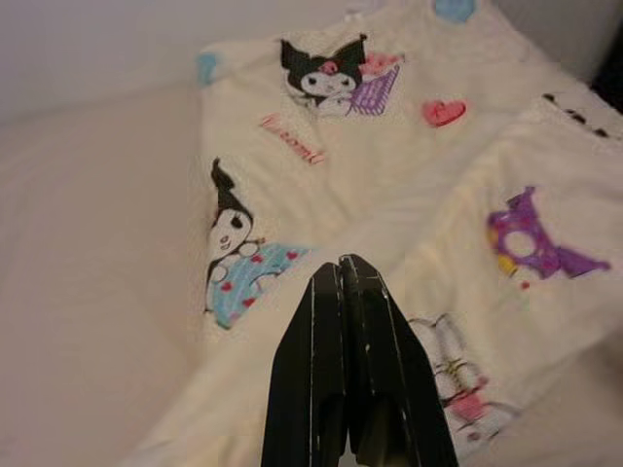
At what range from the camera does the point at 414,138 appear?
2.168 feet

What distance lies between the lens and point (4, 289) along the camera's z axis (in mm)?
553

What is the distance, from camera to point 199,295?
1.728 ft

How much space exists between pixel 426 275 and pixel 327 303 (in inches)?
13.43

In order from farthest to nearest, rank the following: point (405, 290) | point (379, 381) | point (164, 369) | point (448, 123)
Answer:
point (448, 123)
point (164, 369)
point (405, 290)
point (379, 381)

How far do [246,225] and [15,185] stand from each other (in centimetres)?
56.6

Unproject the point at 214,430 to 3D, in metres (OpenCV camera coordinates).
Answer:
(-0.078, 0.149, 0.300)

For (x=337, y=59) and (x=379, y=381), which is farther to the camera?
(x=337, y=59)

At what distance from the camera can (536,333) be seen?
408 millimetres

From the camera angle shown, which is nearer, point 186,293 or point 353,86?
point 186,293

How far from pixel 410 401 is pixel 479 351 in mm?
360

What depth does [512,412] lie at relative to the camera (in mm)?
372

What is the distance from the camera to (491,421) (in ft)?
1.197

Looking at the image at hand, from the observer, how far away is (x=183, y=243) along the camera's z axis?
0.583 m

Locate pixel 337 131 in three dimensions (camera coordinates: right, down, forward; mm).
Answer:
(35, -175, 686)

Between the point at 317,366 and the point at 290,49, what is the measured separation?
850 millimetres

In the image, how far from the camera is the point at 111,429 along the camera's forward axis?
0.434 m
